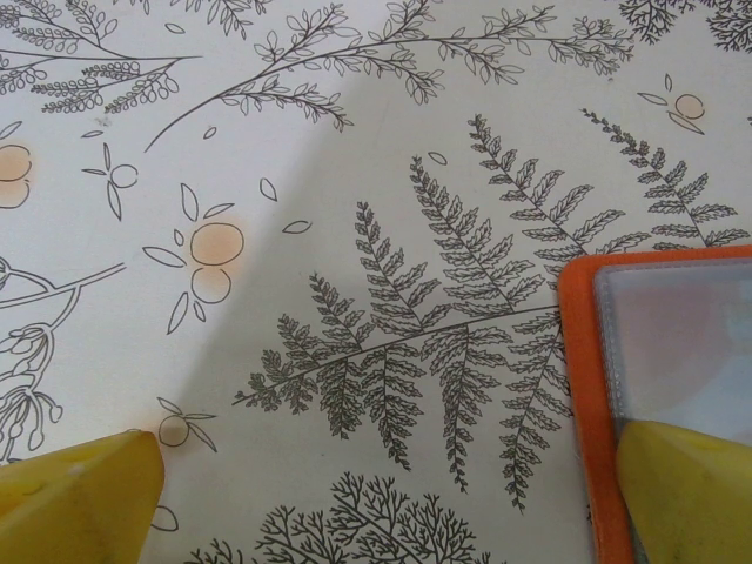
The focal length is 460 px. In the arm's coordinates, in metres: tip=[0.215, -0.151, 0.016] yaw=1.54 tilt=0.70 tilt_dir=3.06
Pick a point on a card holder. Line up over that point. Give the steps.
Card holder: pixel (582, 353)
Spot straight below the gripper: (387, 447)
Offset right in the picture ≈ 0.043 m
Offset up in the picture ≈ 0.019 m
Picture right, in the arm's axes = (cos(yaw), sin(yaw)) = (cos(1.54), sin(1.54)) = (0.031, 1.000)
Picture up, in the arm's axes = (-sin(yaw), cos(yaw)) = (-1.000, 0.031)
Move = offset right × picture right + offset up × picture up = 0.043 × (0.031, 1.000) + 0.019 × (-1.000, 0.031) = (-0.018, 0.044) m
Goal = tip + move = (0.215, -0.151) + (-0.018, 0.044) = (0.197, -0.107) m
Length of the move = √((-0.018)² + 0.044²) = 0.048 m
Lined up before moving (within 0.02 m)? 0.048 ≥ 0.02, so no
